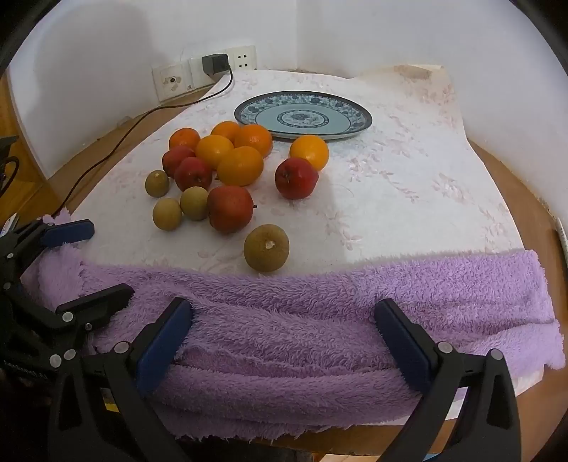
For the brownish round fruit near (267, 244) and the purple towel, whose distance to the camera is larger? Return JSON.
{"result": "brownish round fruit"}
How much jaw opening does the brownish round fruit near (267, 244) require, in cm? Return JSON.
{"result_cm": 2.5}
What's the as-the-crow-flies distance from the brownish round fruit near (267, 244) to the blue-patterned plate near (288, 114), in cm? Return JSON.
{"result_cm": 22.9}
